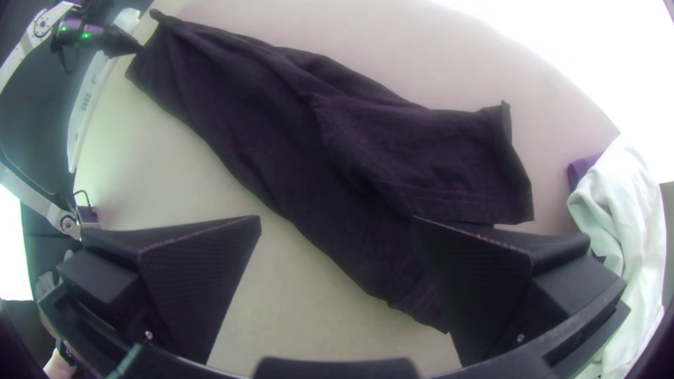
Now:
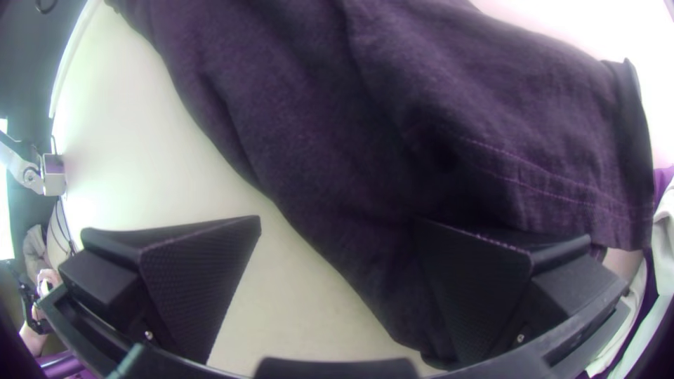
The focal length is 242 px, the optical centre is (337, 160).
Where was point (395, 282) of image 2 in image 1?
[359, 253]
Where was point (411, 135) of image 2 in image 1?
[352, 182]
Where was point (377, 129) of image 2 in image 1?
[339, 180]
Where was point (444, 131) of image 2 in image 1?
[366, 178]
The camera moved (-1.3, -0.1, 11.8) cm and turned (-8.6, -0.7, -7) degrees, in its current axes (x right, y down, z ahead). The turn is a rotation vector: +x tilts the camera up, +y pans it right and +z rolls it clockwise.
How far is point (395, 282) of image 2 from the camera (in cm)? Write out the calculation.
Match in image 1: (359, 253)
Lens distortion: too large to triangulate
Depth ≈ 9.7 cm
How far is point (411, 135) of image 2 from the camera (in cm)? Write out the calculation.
Match in image 1: (352, 182)
Lens distortion: small
Corrected for the turn = (352, 182) rotated by (8.6, 0.7, 7) degrees = (354, 148)
Disparity in x = 354 − 411 = -57 px
Pixels from centre = 354 − 337 = 17 px
Depth = (focal length × move right − pixels from centre × move ahead) / disparity = (242 × (-1.3) − 17 × 11.8) / (-57) = (-314.6 − 200.6) / (-57) = -515.2 / (-57) = 9.0 cm
